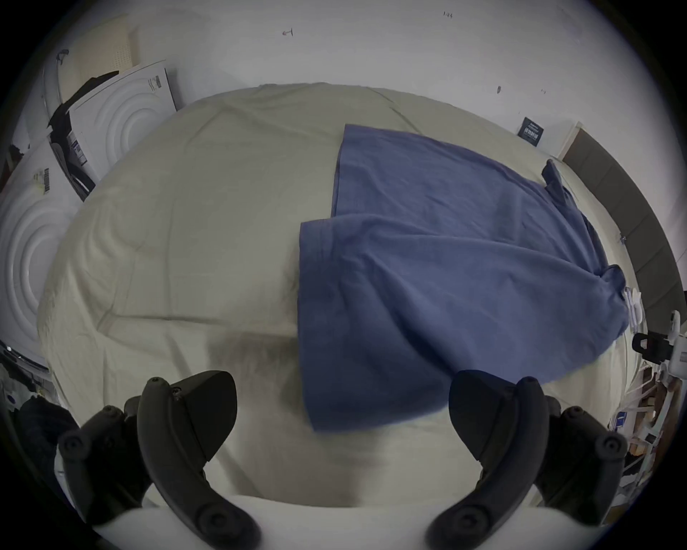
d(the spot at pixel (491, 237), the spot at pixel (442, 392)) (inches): 6.5
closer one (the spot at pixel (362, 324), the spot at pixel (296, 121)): spot at pixel (362, 324)
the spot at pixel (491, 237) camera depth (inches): 7.0
